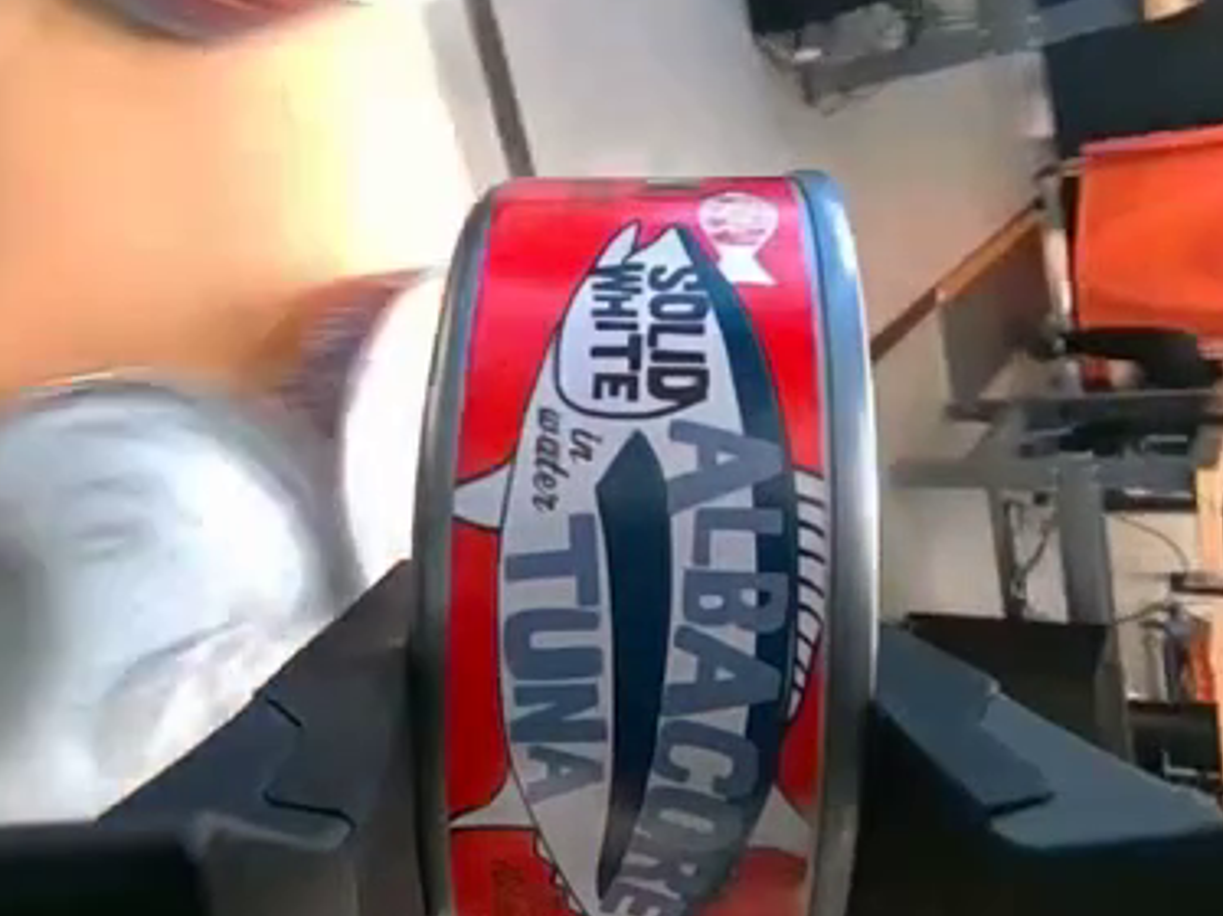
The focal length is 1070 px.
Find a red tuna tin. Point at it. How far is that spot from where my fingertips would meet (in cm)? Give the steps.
Where the fingertips would meet: pixel (610, 609), depth ~ 10.9 cm
Red tuna tin: pixel (642, 574), depth ~ 7.6 cm
Ahead = object depth - fingertip depth = 7.6 - 10.9 = -3.3 cm
Right of the fingertips ~ -0.1 cm
Down from the fingertips ~ -0.8 cm
Total distance = sqrt(ahead**2 + right**2 + down**2) = sqrt((-3.3)**2 + (-0.1)**2 + (-0.8)**2) = 3.4 cm
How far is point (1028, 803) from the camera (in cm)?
6.1
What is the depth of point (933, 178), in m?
3.550
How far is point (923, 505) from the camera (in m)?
3.324
